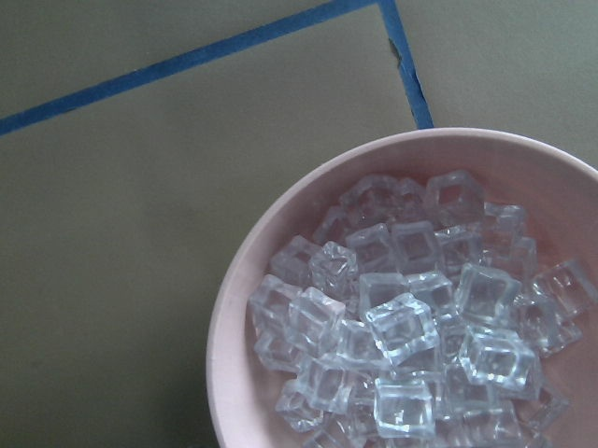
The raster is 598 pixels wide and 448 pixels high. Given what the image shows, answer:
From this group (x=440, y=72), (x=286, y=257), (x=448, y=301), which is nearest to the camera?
(x=448, y=301)

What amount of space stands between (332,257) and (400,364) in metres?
0.062

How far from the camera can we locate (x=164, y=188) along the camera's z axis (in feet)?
0.919

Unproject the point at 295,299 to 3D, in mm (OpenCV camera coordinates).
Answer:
(-2, 39, 217)

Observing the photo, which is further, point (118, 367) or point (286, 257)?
point (118, 367)

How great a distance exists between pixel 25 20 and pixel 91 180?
11.3 centimetres

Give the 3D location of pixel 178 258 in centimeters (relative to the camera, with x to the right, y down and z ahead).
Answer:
(-7.9, 2.3, 28.2)

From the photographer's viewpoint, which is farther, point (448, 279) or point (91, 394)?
point (91, 394)

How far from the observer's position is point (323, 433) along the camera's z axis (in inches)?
8.92

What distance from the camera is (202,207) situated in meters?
0.280

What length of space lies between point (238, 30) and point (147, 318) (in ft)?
0.642

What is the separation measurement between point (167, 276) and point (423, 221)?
0.165m

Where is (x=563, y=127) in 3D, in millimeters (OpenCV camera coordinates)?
(163, -59, 267)

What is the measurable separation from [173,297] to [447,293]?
0.563 ft

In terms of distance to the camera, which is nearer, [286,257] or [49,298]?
[286,257]

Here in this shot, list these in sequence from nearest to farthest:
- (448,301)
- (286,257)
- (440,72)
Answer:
(448,301), (286,257), (440,72)

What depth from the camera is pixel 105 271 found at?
0.933 ft

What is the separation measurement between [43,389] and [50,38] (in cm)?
23.3

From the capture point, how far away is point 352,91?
0.272 m

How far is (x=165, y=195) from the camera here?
0.920 ft

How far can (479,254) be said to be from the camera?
0.727 feet

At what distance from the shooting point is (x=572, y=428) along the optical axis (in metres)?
0.226

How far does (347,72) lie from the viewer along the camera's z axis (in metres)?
0.272
